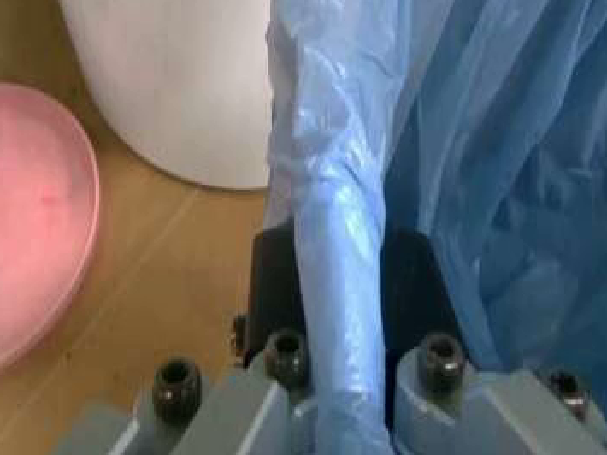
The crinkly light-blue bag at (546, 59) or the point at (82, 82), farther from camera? the point at (82, 82)
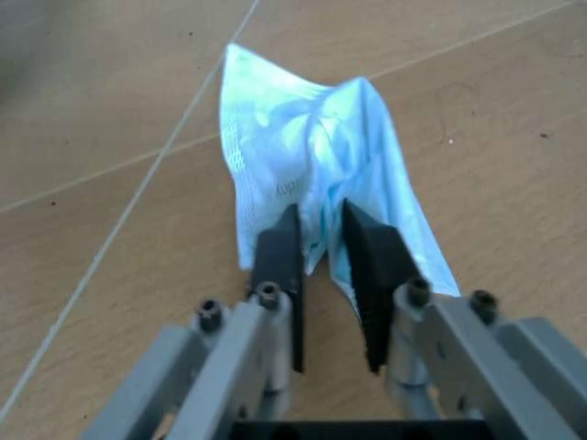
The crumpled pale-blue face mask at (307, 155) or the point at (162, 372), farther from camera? the crumpled pale-blue face mask at (307, 155)
